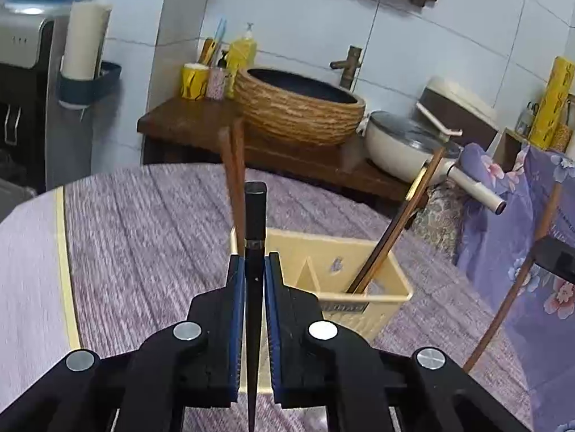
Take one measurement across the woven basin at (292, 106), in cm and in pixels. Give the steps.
Real size ≈ 33.9 cm
Edge pixels: (234, 92), (358, 123)
Apparent size = √((358 − 234)² + (123 − 92)²) = 128 px
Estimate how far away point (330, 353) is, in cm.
6.9
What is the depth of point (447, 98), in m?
0.950
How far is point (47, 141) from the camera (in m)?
0.713
